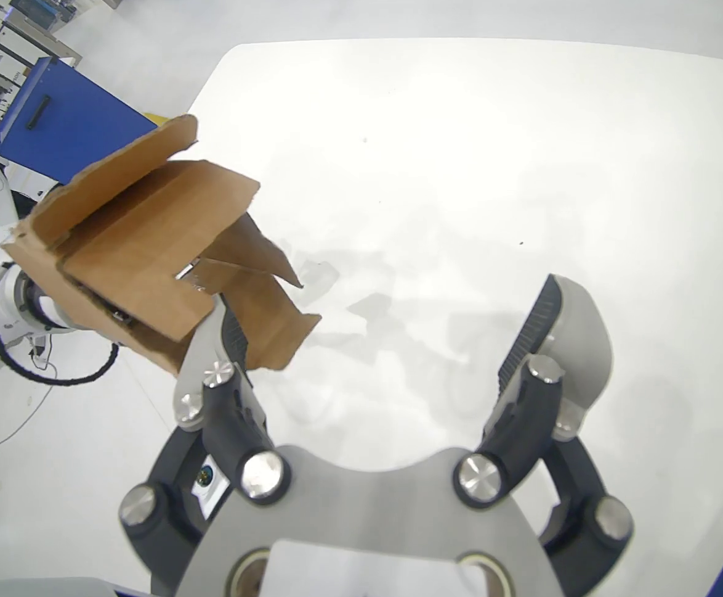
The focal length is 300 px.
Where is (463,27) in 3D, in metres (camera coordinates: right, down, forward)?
(0.461, -1.208, 1.187)

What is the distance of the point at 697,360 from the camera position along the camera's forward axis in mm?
209

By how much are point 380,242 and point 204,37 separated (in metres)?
3.184

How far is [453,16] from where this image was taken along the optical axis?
122.1 cm

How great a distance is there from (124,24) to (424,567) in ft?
19.013

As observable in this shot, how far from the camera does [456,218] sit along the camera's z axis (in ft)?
1.036

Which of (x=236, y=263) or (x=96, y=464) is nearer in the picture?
(x=236, y=263)

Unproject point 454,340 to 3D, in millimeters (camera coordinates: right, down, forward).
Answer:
(94, 40, 291)

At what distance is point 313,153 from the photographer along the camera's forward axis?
1.421 feet

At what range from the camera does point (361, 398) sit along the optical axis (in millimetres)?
319

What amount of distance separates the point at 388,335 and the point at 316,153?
0.968ft

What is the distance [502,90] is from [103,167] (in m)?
0.396

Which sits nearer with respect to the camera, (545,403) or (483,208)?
(545,403)

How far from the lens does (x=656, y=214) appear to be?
0.780ft

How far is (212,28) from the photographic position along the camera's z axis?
7.399 feet

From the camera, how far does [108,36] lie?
3463mm

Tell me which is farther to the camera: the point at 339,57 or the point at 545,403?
the point at 339,57
